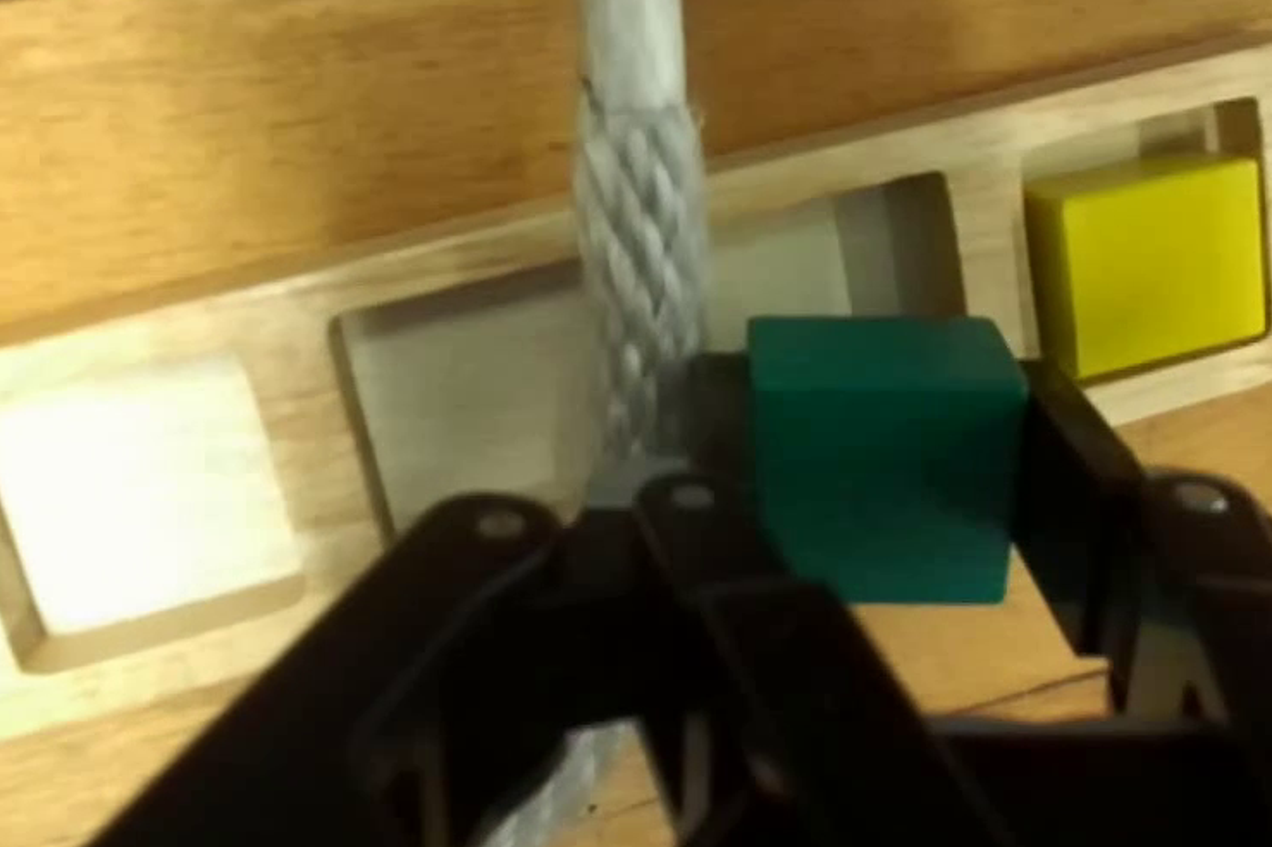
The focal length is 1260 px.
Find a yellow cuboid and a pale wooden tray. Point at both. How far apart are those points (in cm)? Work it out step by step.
Yellow cuboid: at (1167, 271), depth: about 18.9 cm
Pale wooden tray: at (310, 424), depth: about 17.3 cm
Offset in the image plane: about 12.6 cm
Depth offset = 18.9 - 17.3 = 1.6 cm
Distance = sqrt(offset in the image plane^2 + depth offset^2) = sqrt(12.6^2 + 1.6^2) = 12.7 cm
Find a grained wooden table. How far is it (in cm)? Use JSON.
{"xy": [233, 97], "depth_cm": 17.0}
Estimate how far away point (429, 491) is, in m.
0.18
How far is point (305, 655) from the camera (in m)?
0.10
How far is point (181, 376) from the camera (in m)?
0.17
